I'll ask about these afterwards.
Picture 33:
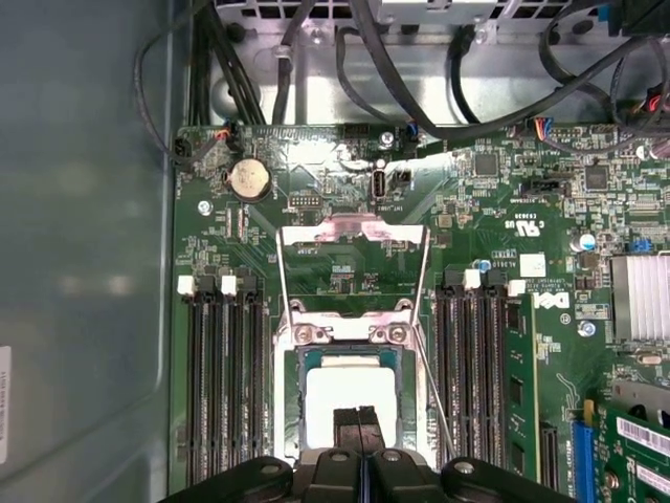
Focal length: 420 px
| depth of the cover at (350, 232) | 0.213 metres |
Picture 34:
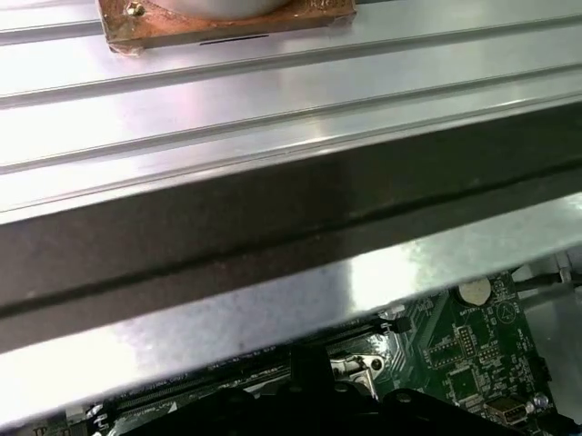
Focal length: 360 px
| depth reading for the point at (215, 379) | 0.173 metres |
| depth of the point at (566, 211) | 0.046 metres |
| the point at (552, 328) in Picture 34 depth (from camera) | 0.225 metres |
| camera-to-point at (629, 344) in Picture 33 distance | 0.210 metres |
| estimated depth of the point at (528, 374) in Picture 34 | 0.203 metres |
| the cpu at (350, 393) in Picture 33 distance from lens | 0.200 metres |
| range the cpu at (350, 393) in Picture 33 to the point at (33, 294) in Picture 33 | 0.137 metres |
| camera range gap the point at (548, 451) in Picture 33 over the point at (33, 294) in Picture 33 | 0.080 metres |
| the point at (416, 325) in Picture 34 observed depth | 0.196 metres |
